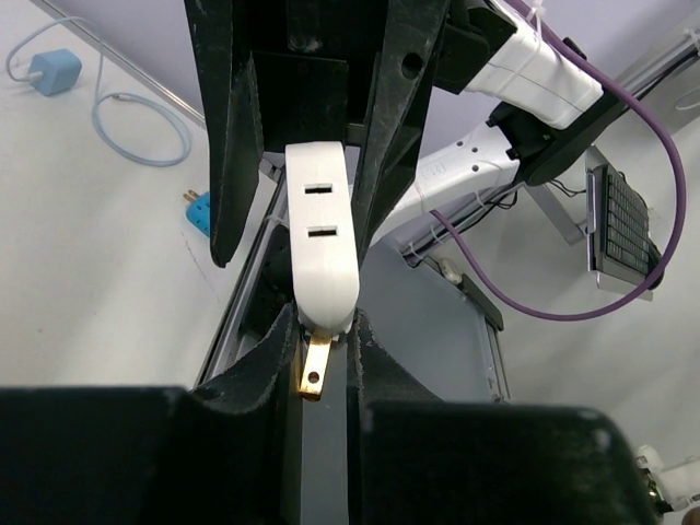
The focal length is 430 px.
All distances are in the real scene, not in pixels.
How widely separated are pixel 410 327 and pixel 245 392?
2.209ft

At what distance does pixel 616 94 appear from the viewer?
0.385m

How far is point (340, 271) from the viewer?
0.344 feet

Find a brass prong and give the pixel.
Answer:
[315,366]

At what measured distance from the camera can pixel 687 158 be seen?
759mm

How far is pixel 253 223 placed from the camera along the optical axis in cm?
60.6

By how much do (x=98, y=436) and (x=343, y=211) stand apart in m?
0.085

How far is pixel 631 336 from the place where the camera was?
1022 mm

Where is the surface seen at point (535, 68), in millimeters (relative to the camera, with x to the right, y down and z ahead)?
(149, -157, 339)

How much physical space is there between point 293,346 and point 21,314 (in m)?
0.353

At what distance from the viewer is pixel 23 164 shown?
42.0cm

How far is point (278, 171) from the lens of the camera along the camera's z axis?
0.750 meters

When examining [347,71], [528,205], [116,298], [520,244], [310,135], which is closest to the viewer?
[347,71]

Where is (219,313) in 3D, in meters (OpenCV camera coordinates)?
(-0.146, 0.054, 0.482)

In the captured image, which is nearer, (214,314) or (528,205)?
(214,314)

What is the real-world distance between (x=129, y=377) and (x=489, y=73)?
15.35 inches

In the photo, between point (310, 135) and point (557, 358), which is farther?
point (557, 358)

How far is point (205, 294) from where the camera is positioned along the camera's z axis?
1.580 feet
